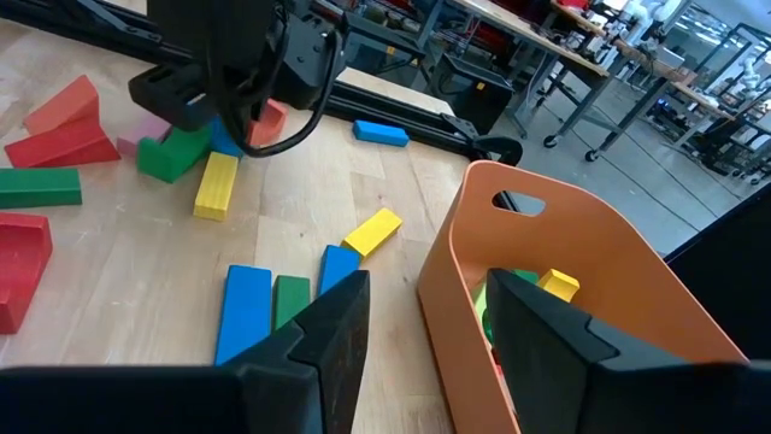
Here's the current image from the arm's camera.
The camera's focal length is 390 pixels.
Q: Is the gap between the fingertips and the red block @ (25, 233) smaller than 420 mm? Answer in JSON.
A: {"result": true}
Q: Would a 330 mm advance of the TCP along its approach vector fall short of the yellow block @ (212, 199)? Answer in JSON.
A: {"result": false}
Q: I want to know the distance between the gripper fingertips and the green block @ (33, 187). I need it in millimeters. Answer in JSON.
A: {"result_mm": 278}
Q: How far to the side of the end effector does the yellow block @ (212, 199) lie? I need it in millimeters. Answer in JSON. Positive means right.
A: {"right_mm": -149}
